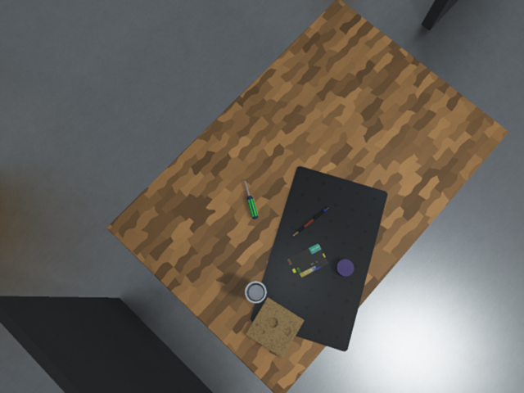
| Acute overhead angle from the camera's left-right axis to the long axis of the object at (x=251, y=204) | 74 degrees |
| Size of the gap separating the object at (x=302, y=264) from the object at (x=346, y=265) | 0.019 m |
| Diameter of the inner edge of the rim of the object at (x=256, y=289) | 0.041 m |
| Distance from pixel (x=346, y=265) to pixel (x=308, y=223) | 0.135 m |
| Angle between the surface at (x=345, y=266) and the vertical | 90 degrees |
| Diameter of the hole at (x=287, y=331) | 0.017 m |
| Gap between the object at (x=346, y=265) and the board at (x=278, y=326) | 0.136 m |
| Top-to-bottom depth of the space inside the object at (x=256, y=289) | 0.061 m |
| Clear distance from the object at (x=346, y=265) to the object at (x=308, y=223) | 0.113 m |
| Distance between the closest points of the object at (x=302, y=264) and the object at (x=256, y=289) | 0.081 m |
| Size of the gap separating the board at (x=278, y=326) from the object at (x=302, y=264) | 0.074 m |
